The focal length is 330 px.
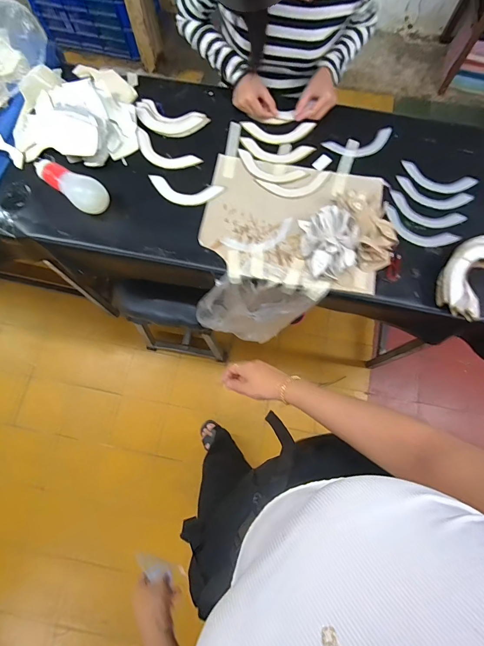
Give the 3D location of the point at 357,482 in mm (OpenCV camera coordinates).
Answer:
(103, 142, 298)

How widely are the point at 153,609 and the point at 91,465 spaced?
96.1 cm

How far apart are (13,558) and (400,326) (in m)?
1.52

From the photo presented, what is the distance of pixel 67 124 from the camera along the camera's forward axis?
76.1 centimetres

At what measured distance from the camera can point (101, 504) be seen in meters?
1.29

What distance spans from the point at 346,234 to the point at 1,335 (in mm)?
1487

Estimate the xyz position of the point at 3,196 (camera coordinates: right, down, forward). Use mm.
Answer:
(-545, -289, 764)

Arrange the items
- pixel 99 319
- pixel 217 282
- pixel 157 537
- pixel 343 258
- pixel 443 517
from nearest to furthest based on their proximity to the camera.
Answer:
pixel 443 517 < pixel 343 258 < pixel 217 282 < pixel 157 537 < pixel 99 319

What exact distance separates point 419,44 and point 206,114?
178.2 centimetres

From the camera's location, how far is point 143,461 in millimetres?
1360

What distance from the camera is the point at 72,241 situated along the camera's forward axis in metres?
0.74

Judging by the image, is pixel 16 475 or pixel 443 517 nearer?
pixel 443 517

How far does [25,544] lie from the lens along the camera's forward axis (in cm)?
122.2

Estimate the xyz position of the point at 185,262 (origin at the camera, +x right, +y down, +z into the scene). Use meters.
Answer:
(-0.123, -0.131, 0.726)

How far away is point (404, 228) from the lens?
29.11 inches

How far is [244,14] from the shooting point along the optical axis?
2.233 feet

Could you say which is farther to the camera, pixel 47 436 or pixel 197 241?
pixel 47 436

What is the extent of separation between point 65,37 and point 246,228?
6.230 feet

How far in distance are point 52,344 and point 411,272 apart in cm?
138.4

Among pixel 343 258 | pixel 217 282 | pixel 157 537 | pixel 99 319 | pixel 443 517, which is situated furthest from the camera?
pixel 99 319

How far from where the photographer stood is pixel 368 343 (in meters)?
1.38

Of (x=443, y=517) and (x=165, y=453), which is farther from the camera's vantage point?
(x=165, y=453)

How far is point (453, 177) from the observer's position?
802 millimetres
